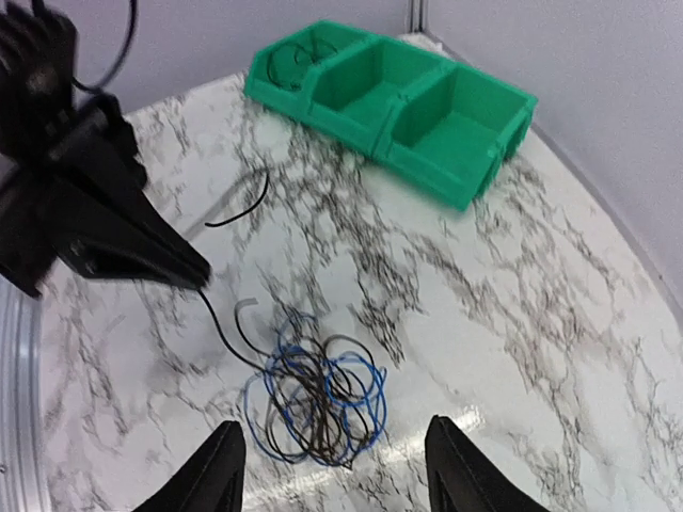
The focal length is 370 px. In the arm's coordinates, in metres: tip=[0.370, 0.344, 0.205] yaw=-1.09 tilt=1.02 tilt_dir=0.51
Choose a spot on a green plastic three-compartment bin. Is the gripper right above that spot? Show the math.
Green plastic three-compartment bin: at (418, 111)
Going straight down, the gripper lands at: (348, 453)
Offset right in the picture ≈ 0.096 m
Offset up in the picture ≈ 0.345 m
Picture right, in the arm's axes = (cos(yaw), sin(yaw)) = (cos(-1.09), sin(-1.09)) = (0.462, -0.887)
Picture up, in the arm's axes = (-sin(yaw), cos(yaw)) = (0.887, 0.462)
Move = offset right · picture right + offset up · picture up = 0.096 · (0.462, -0.887) + 0.345 · (0.887, 0.462) = (0.350, 0.074) m
New position = tip + move = (0.370, 0.344) + (0.350, 0.074) = (0.720, 0.418) m
Length of the move = √(0.350² + 0.074²) = 0.358 m
Lined up (within 0.02 m)? 0.358 ≥ 0.02, so no
